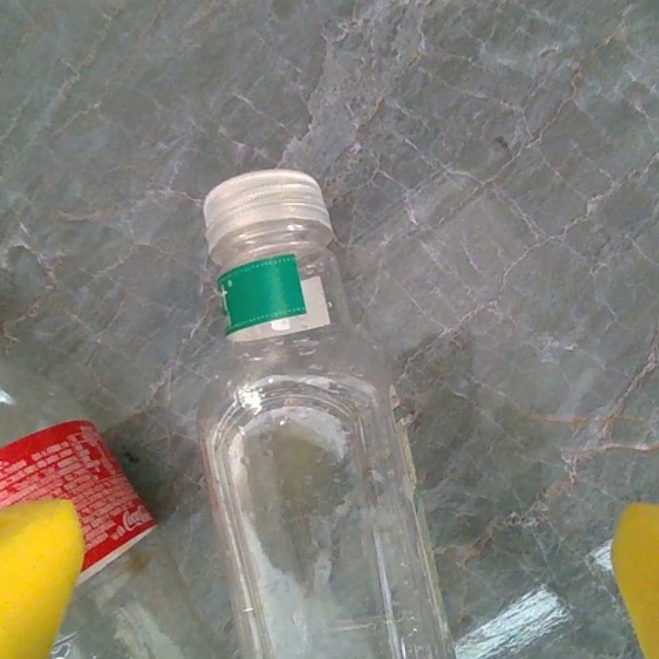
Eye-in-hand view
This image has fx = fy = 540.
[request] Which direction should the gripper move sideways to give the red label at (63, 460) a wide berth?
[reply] right
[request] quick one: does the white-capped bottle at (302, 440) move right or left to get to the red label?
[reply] left
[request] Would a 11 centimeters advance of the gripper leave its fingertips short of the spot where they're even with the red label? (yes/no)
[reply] no
